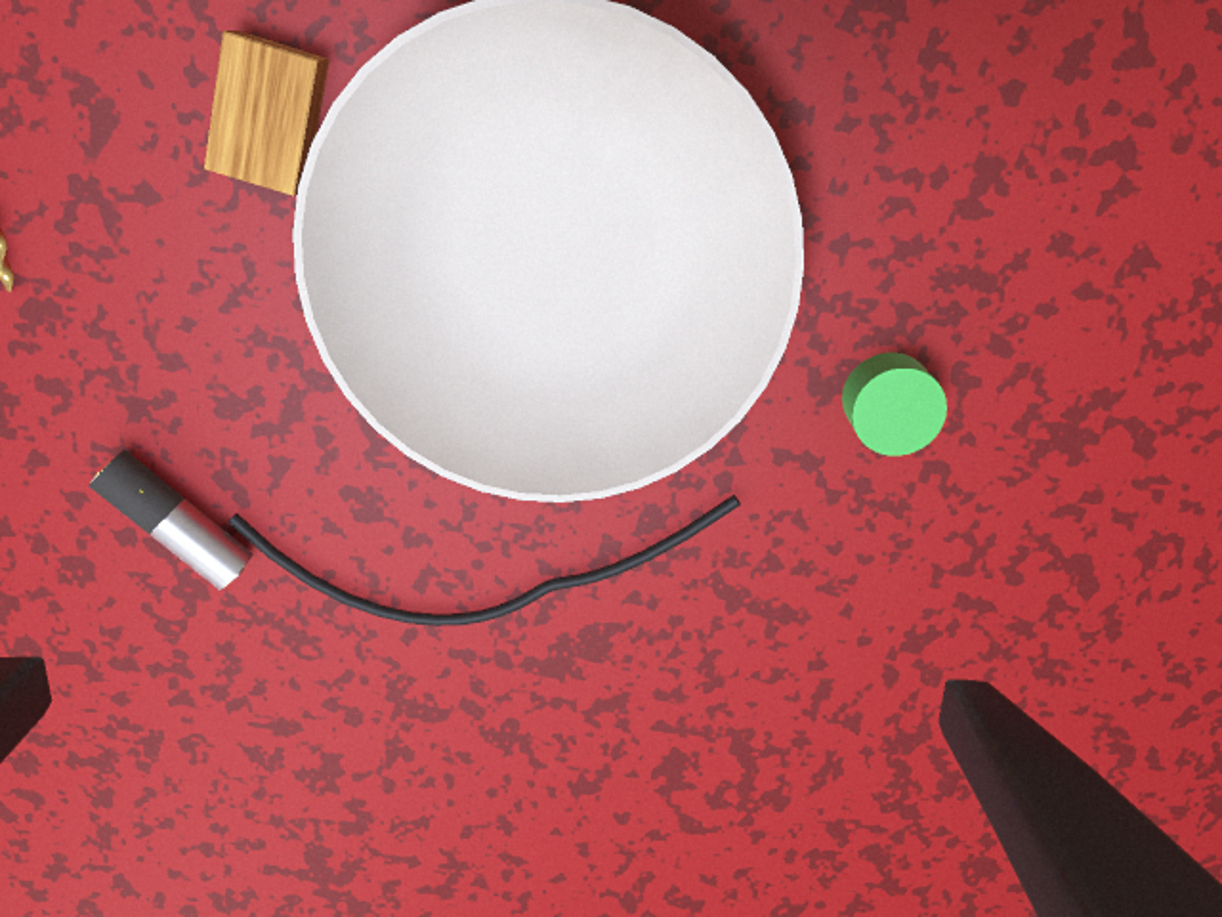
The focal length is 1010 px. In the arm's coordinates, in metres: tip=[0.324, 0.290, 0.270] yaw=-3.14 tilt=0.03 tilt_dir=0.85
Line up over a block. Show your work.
Block: pixel (264, 111)
Where the gripper would land: (589, 234)
Offset right in the image ≈ -0.119 m
Offset up in the image ≈ 0.041 m
Image right, in the arm's axes = (cos(yaw), sin(yaw)) = (cos(-3.14), sin(-3.14)) = (-1.000, -0.002)
Image up, in the arm's axes = (-sin(yaw), cos(yaw)) = (0.002, -1.000)
Move = offset right * image right + offset up * image up = -0.119 * (-1.000, -0.002) + 0.041 * (0.002, -1.000) = (0.119, -0.041) m
New position = tip + move = (0.324, 0.290) + (0.119, -0.041) = (0.443, 0.249) m
Length of the move = sqrt(0.119^2 + (-0.041)^2) = 0.126 m
Lined up before moving (within 0.02 m)? 0.126 >= 0.02, so no
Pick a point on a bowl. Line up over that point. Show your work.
Bowl: pixel (548, 247)
Where the gripper would land: (589, 234)
Offset right in the image ≈ -0.015 m
Offset up in the image ≈ -0.006 m
Image right, in the arm's axes = (cos(yaw), sin(yaw)) = (cos(-3.14), sin(-3.14)) = (-1.000, -0.002)
Image up, in the arm's axes = (-sin(yaw), cos(yaw)) = (0.002, -1.000)
Move = offset right * image right + offset up * image up = -0.015 * (-1.000, -0.002) + (-0.006) * (0.002, -1.000) = (0.015, 0.006) m
New position = tip + move = (0.324, 0.290) + (0.015, 0.006) = (0.339, 0.296) m
Length of the move = sqrt(0.015^2 + 0.006^2) = 0.016 m
Lined up before moving (within 0.02 m)? 0.016 < 0.02, so yes
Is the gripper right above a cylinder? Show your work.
Cylinder: pixel (894, 404)
Where the gripper would land: (589, 234)
Offset right in the image ≈ 0.124 m
Offset up in the image ≈ -0.059 m
Image right, in the arm's axes = (cos(yaw), sin(yaw)) = (cos(-3.14), sin(-3.14)) = (-1.000, -0.002)
Image up, in the arm's axes = (-sin(yaw), cos(yaw)) = (0.002, -1.000)
Move = offset right * image right + offset up * image up = 0.124 * (-1.000, -0.002) + (-0.059) * (0.002, -1.000) = (-0.124, 0.059) m
New position = tip + move = (0.324, 0.290) + (-0.124, 0.059) = (0.200, 0.349) m
Length of the move = sqrt((-0.124)^2 + 0.059^2) = 0.137 m
Lined up (within 0.02 m)? 0.137 >= 0.02, so no
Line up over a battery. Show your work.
Battery: pixel (170, 520)
Where the gripper would land: (589, 234)
Offset right in the image ≈ -0.173 m
Offset up in the image ≈ -0.126 m
Image right, in the arm's axes = (cos(yaw), sin(yaw)) = (cos(-3.14), sin(-3.14)) = (-1.000, -0.002)
Image up, in the arm's axes = (-sin(yaw), cos(yaw)) = (0.002, -1.000)
Move = offset right * image right + offset up * image up = -0.173 * (-1.000, -0.002) + (-0.126) * (0.002, -1.000) = (0.173, 0.126) m
New position = tip + move = (0.324, 0.290) + (0.173, 0.126) = (0.497, 0.416) m
Length of the move = sqrt(0.173^2 + 0.126^2) = 0.214 m
Lined up before moving (within 0.02 m)? 0.214 >= 0.02, so no
